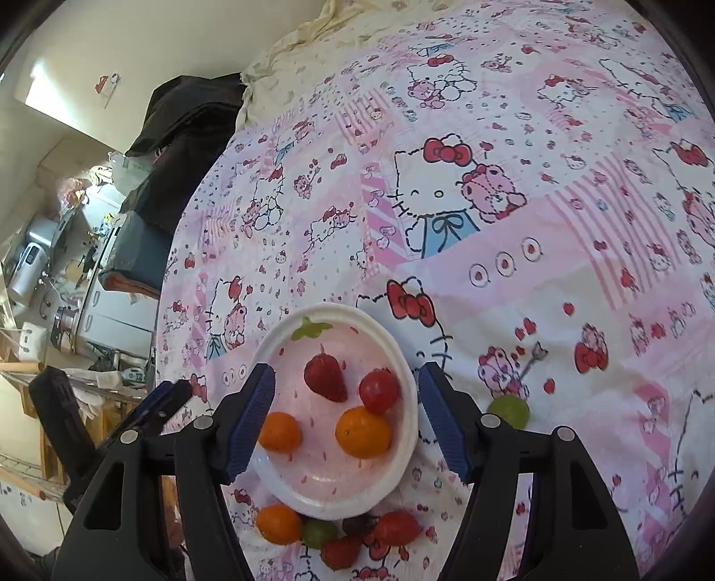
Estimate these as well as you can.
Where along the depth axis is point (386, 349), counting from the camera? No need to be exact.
Approximately 21 cm.
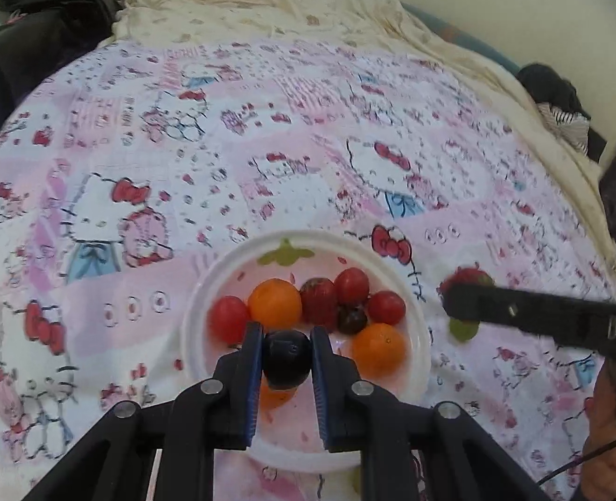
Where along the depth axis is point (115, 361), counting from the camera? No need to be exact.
Approximately 17 cm.
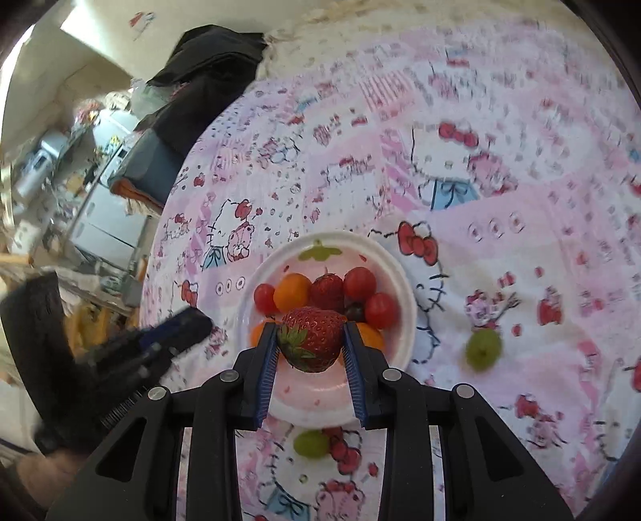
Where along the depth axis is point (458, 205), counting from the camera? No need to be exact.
Approximately 20 cm.
